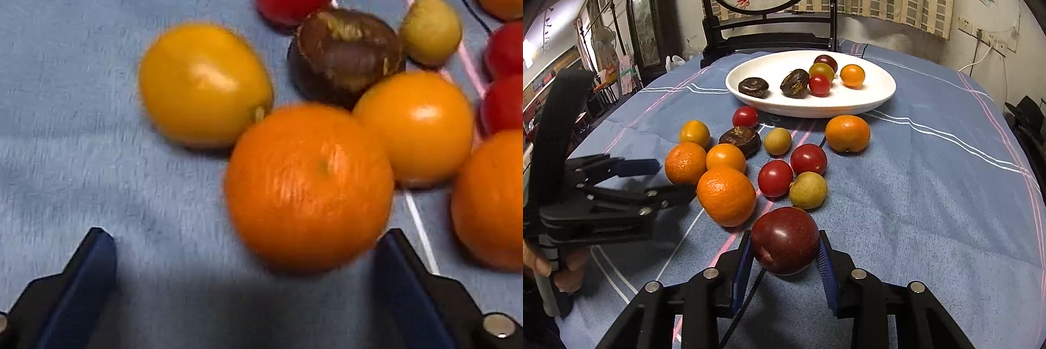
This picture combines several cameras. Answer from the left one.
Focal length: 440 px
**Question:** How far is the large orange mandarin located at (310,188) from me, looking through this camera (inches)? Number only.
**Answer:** 3.8

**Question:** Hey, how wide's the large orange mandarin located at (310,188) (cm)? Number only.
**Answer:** 4.2

